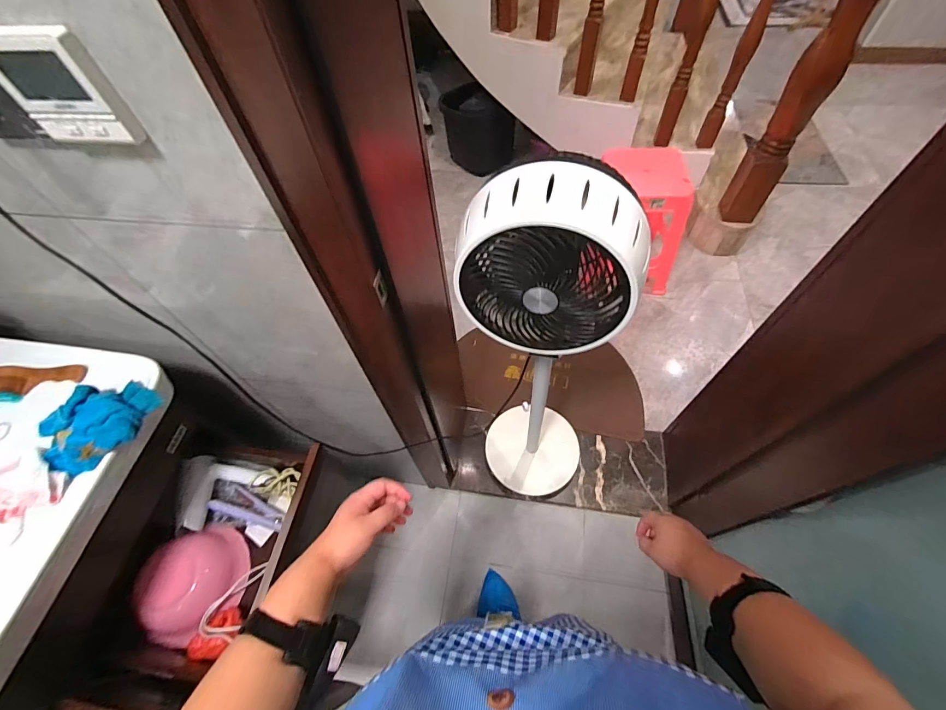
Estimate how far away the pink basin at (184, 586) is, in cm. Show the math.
Edges: (235, 529), (146, 636)
True size ≈ 27.0 cm
Apparent size = sqrt((235 - 146)^2 + (636 - 529)^2) = 139 px
Focal length ≈ 410 px
Distance = focal length * true size / apparent size = 410 * 27.0 / 139 = 79.6 cm
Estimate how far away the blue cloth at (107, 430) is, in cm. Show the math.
Edges: (48, 470), (153, 389)
True size ≈ 19.4 cm
Apparent size = sqrt((153 - 48)^2 + (470 - 389)^2) = 133 px
Distance = focal length * true size / apparent size = 410 * 19.4 / 133 = 59.8 cm
